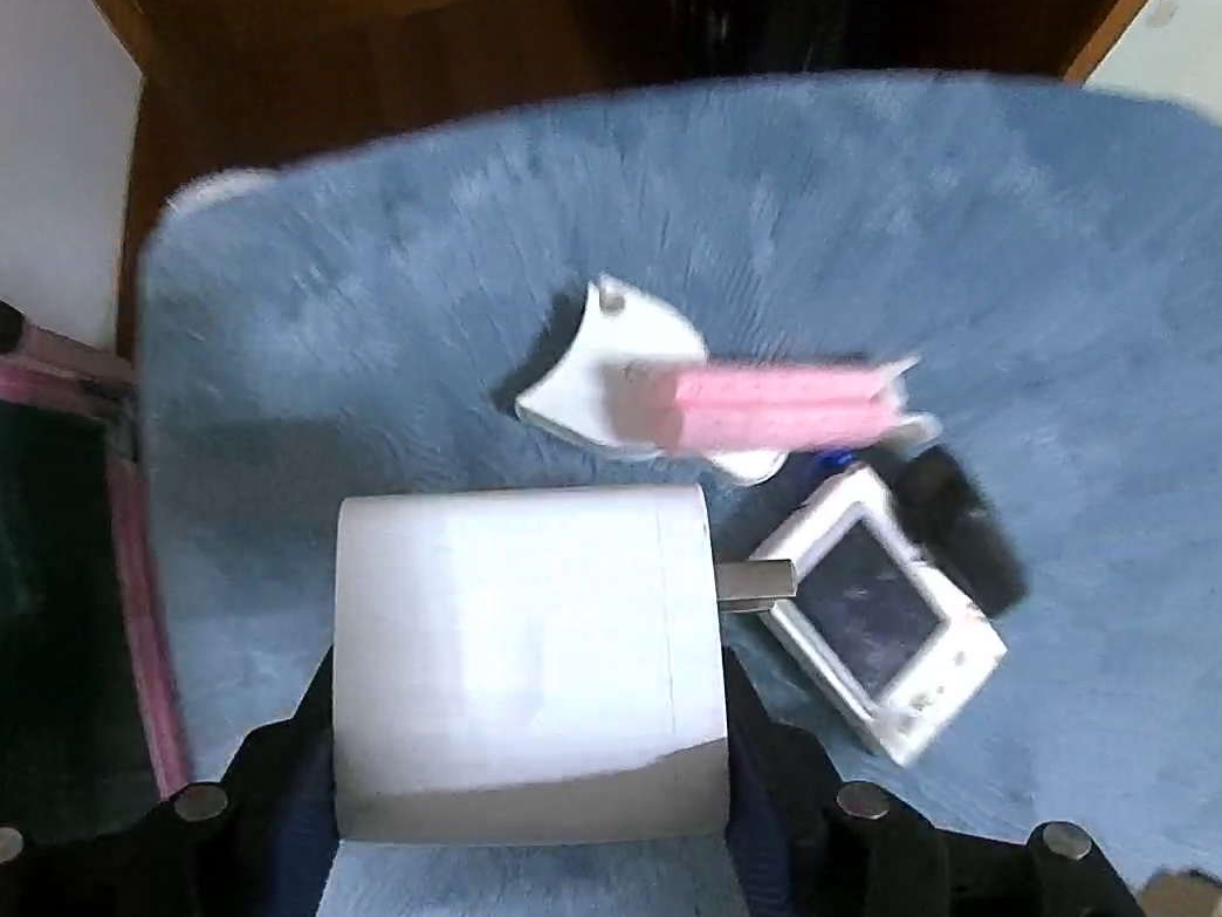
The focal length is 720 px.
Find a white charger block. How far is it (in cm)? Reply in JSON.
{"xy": [527, 649], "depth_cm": 9.1}
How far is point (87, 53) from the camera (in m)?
0.83
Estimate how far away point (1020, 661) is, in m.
0.22
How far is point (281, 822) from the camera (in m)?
0.07
